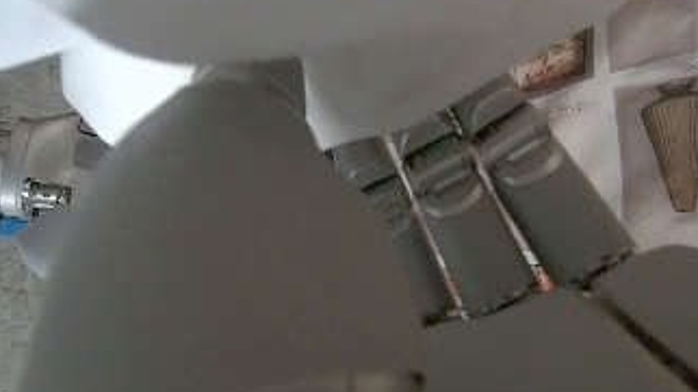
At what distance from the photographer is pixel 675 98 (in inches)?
21.26

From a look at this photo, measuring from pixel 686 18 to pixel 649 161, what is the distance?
0.493ft

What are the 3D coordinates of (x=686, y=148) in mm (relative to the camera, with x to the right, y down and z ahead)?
(383, -50, 534)

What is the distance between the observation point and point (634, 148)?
57.8cm

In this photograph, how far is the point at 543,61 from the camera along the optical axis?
667 millimetres

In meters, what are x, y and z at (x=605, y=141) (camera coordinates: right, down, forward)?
(0.328, -0.063, 0.605)

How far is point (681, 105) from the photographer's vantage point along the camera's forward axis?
53.5 cm

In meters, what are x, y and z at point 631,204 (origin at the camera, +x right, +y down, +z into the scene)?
(0.349, 0.010, 0.582)

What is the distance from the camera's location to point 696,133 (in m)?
0.526

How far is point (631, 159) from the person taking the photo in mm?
581

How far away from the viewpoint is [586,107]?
62.0cm

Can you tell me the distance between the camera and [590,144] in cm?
61.9

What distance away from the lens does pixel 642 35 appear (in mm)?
564
